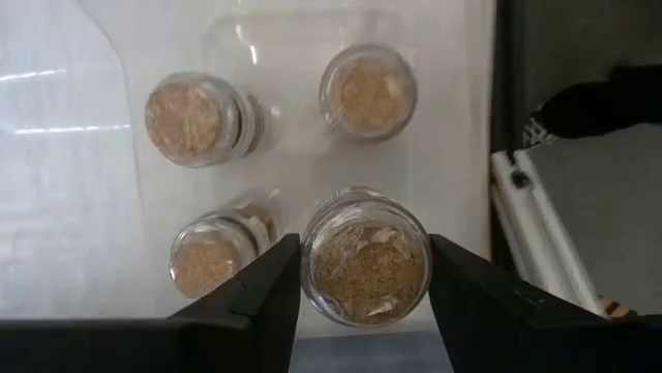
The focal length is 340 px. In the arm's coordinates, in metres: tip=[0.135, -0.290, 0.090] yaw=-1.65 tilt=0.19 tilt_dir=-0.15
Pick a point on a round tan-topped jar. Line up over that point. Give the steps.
Round tan-topped jar: pixel (364, 266)
Spot straight below the gripper: (364, 248)
Error right in the picture ≈ -0.002 m
Error up in the picture ≈ 0.002 m
Picture right, in the arm's axes = (cos(yaw), sin(yaw)) = (cos(-1.65), sin(-1.65)) = (-0.079, -0.997)
Picture up, in the arm's axes = (-sin(yaw), cos(yaw)) = (0.997, -0.079)
Move = error right * picture right + error up * picture up = -0.002 * (-0.079, -0.997) + 0.002 * (0.997, -0.079) = (0.002, 0.002) m
Target = tip + move = (0.135, -0.290) + (0.002, 0.002) = (0.137, -0.288) m
Length of the move = sqrt(0.002^2 + 0.002^2) = 0.003 m
Lined up already (within 0.02 m)? 0.003 < 0.02, so yes
